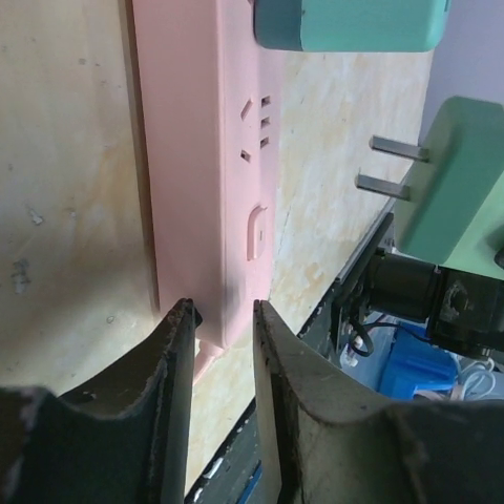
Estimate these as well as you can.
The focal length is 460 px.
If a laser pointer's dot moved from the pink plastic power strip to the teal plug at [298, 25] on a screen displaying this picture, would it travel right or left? Right
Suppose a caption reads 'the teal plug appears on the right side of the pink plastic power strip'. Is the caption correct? Yes
